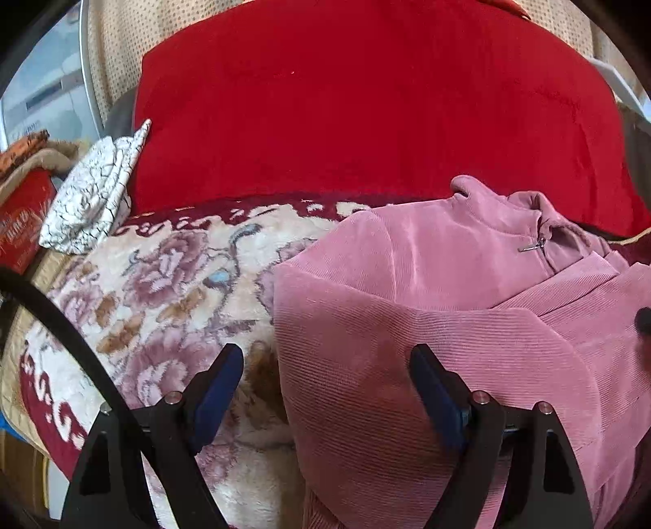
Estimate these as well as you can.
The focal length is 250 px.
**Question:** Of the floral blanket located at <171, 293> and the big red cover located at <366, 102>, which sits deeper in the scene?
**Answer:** big red cover

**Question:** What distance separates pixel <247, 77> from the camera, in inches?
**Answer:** 13.4

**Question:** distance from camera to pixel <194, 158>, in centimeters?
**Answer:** 38.5

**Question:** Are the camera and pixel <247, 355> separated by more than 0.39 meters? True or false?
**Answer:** False.

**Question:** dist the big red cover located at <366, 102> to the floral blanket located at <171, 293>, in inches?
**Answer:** 15.4

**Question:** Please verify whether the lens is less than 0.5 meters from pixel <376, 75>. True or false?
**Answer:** True.

